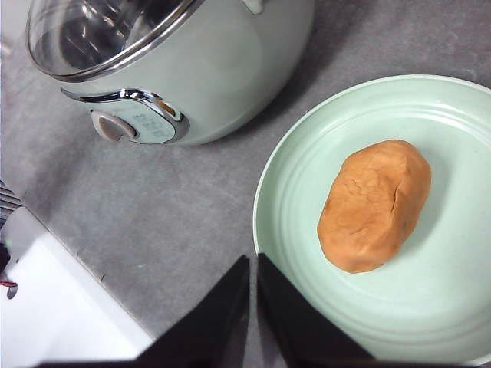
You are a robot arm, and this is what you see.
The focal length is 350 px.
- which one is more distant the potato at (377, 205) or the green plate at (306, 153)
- Probably the green plate.
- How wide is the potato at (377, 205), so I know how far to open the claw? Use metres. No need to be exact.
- Approximately 0.06 metres.
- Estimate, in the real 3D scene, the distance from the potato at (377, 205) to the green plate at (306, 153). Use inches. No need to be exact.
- ~4 inches
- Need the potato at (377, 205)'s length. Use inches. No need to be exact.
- around 4 inches
